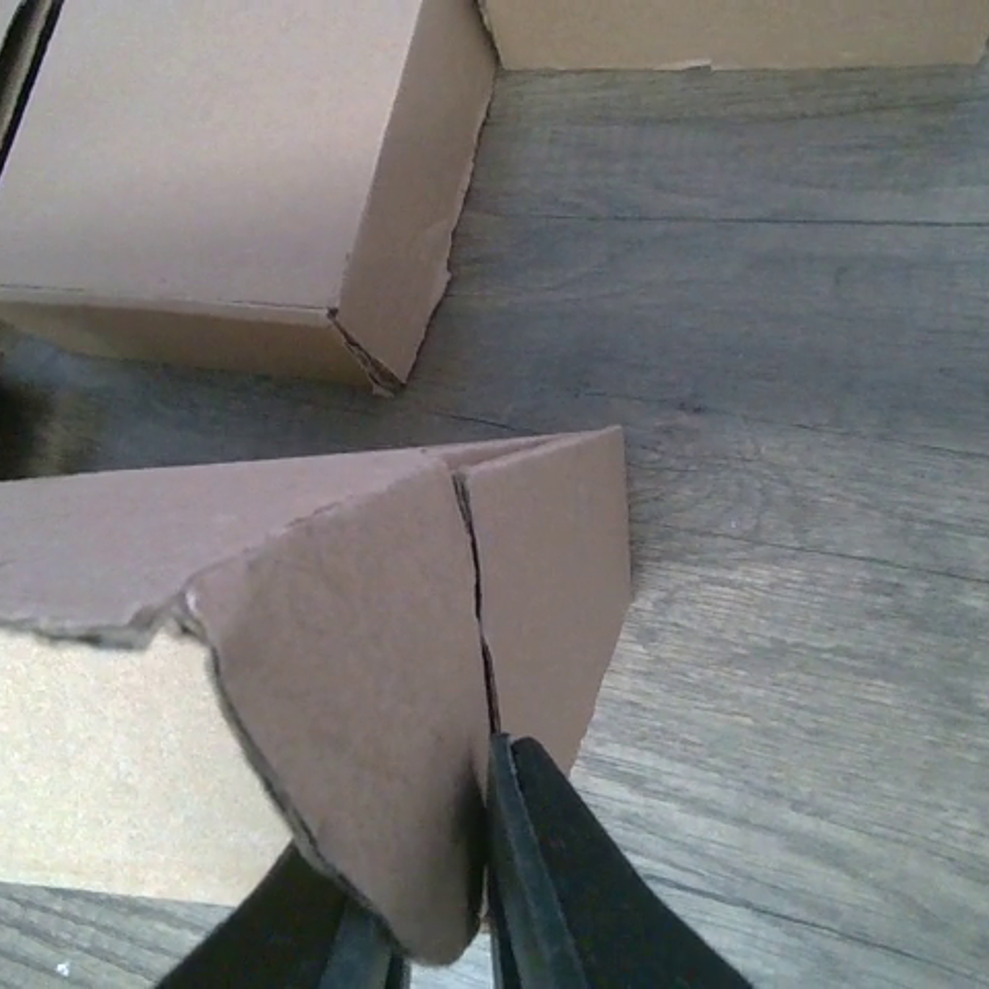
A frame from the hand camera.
To head to the box near (538, 31), should the cardboard near (231, 186) move down or up in the image?
a) down
b) up
b)
For the cardboard near (231, 186), the stationary target, which direction must the box near (538, 31) be moved horizontally in the image?
a) left
b) right
a)
Will moving the gripper forward by 100 millimeters undershoot the cardboard near (231, 186) at the fingertips?
a) No
b) Yes
b)
